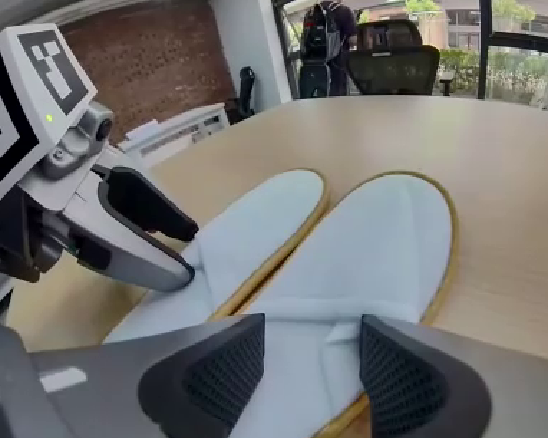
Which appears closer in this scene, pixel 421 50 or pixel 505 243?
pixel 505 243

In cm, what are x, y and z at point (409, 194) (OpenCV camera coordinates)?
(9.3, -1.7, 13.0)

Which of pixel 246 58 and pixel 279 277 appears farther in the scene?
pixel 246 58

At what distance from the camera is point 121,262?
0.407ft

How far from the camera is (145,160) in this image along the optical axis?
2966mm

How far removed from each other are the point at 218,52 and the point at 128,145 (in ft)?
9.578

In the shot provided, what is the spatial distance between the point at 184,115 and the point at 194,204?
69.05 inches

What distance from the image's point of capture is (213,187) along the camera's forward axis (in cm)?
30.4

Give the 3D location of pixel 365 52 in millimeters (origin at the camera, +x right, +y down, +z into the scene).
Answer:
(411, -817, 822)

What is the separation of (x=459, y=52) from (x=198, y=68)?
11.651 feet

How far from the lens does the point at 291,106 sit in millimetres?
682

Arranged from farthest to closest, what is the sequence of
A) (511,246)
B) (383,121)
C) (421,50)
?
(421,50) → (383,121) → (511,246)

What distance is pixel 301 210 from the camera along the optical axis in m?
0.157

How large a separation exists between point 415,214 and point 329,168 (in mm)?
150

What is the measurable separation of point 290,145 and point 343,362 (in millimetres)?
331

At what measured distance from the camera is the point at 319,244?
133 mm

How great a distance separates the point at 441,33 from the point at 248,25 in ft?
8.333

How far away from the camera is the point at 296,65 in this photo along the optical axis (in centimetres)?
277.1

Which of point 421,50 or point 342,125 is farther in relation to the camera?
point 421,50

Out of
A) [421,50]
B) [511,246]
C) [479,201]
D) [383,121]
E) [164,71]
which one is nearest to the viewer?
[511,246]

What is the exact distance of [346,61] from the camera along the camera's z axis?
938 millimetres

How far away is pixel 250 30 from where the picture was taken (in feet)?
8.398

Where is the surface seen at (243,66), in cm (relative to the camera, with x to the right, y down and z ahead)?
(-57.9, -243.2, 308.5)
